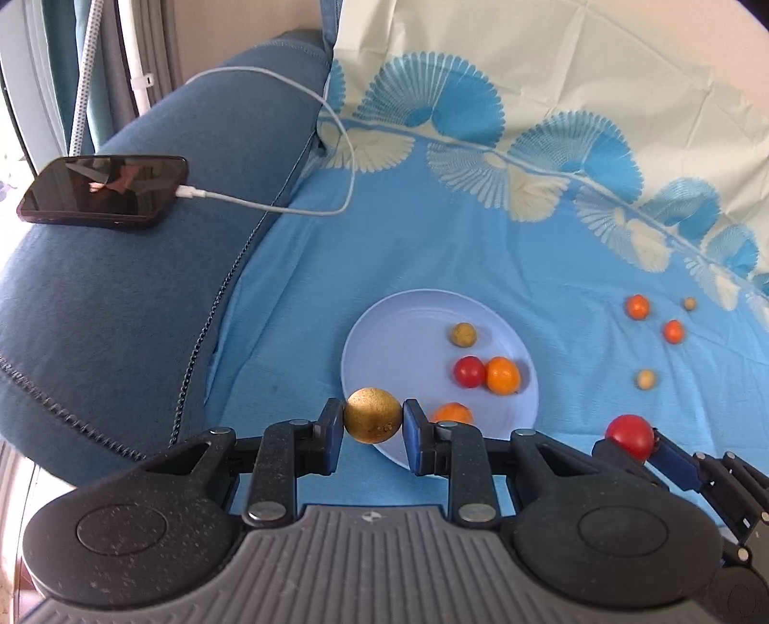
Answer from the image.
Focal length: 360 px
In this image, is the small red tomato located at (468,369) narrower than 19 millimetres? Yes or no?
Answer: no
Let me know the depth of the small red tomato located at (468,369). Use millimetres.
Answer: 337
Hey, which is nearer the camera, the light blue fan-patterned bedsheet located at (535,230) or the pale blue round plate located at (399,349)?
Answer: pale blue round plate
